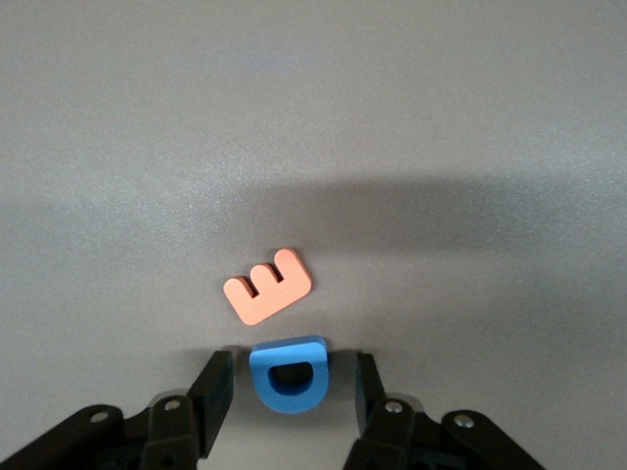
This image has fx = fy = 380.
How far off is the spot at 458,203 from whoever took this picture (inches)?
5.9 inches.
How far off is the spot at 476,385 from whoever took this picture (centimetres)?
15.7 centimetres.
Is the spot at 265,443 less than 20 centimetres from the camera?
Yep.
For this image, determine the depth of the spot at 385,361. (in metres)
0.158 metres.
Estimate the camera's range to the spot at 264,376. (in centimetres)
15.2 centimetres.
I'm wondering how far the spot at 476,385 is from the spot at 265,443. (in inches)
3.6 inches.
